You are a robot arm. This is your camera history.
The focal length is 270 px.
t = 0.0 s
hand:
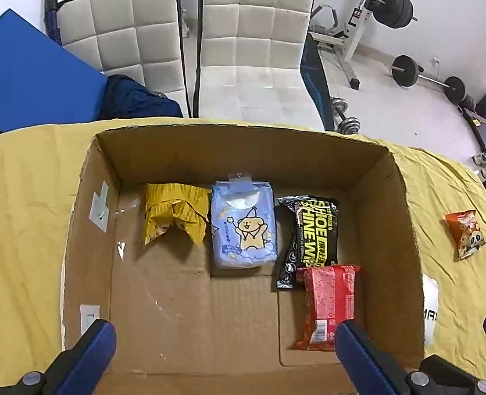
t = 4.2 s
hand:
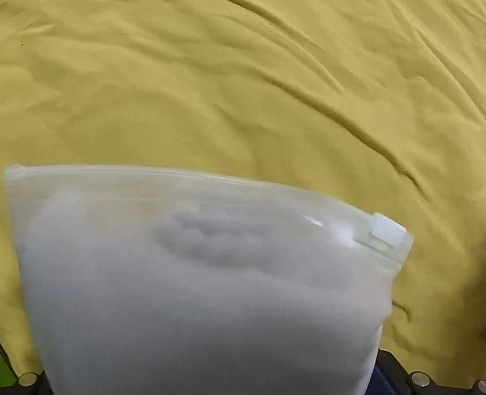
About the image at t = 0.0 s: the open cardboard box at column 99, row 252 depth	24.5 cm.
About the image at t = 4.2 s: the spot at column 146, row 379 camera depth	4.3 cm.
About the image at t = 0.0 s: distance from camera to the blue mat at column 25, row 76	40.4 cm.
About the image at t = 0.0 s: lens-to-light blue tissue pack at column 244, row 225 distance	29.5 cm.
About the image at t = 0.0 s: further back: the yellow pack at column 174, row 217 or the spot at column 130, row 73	The spot at column 130, row 73.
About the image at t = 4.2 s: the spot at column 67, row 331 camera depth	4.2 cm.
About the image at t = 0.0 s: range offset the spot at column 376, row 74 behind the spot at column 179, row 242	155.3 cm.
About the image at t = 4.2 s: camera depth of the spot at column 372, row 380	6.6 cm.
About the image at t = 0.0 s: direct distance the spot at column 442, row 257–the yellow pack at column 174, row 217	42.4 cm.
